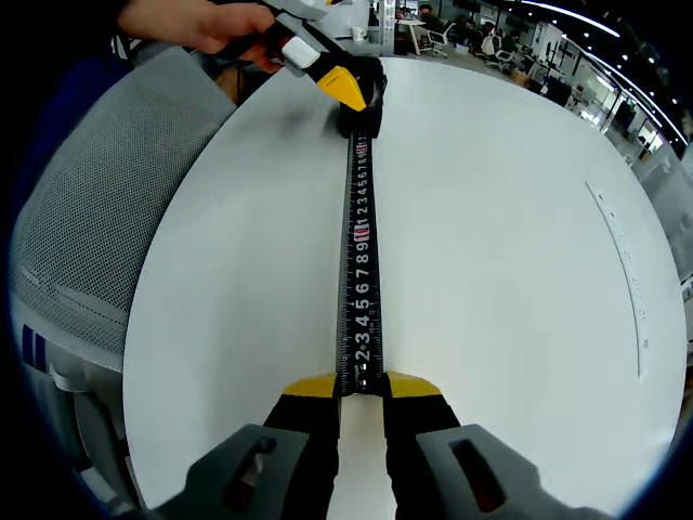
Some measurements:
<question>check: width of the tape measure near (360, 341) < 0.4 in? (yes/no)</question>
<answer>no</answer>
